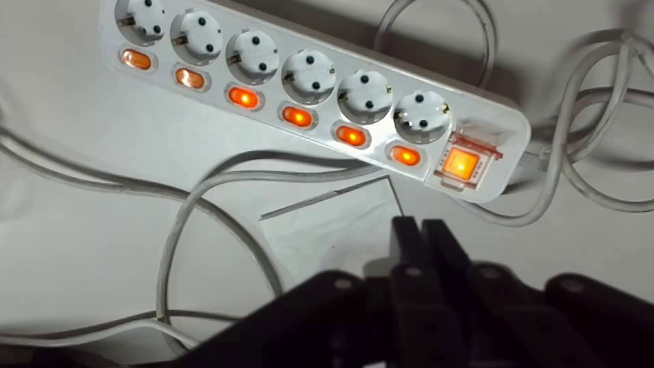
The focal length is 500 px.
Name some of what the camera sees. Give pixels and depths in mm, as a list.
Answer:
- end switch (136,59): 376 mm
- large main switch (460,164): 362 mm

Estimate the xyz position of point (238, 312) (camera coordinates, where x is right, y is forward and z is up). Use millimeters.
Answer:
(-90, 512, -131)

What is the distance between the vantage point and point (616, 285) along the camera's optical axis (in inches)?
17.91

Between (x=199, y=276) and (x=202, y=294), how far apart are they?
0.021 meters

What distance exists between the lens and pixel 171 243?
0.481m

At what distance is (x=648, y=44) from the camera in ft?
1.193

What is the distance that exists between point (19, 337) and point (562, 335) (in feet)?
2.036

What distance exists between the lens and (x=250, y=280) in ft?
1.620

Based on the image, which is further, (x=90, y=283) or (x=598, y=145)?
(x=90, y=283)

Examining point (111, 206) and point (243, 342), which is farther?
point (111, 206)

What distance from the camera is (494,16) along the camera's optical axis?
1.220 feet

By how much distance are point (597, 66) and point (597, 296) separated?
31.0cm

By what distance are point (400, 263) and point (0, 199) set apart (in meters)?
0.488

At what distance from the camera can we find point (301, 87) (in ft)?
1.243

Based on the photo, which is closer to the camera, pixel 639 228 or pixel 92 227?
pixel 639 228

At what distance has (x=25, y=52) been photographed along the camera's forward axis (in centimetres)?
42.6

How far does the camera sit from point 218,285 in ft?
1.643

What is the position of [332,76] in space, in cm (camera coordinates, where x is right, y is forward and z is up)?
(0.4, 37.0, 7.8)
